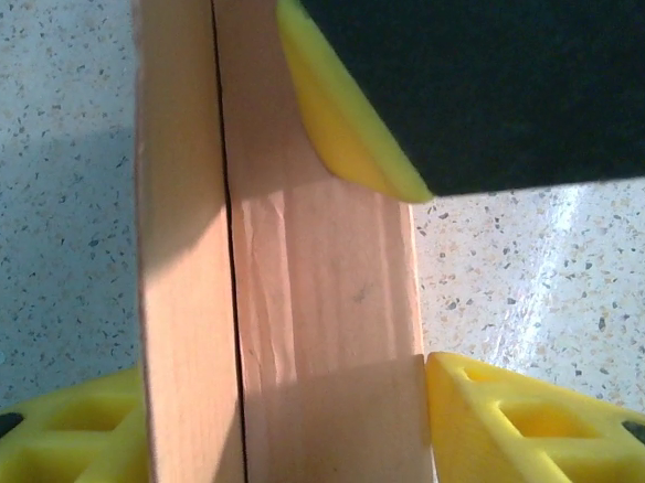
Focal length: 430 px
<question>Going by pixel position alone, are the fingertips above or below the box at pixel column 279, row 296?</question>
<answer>Below.</answer>
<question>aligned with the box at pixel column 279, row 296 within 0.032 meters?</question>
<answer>Yes.</answer>
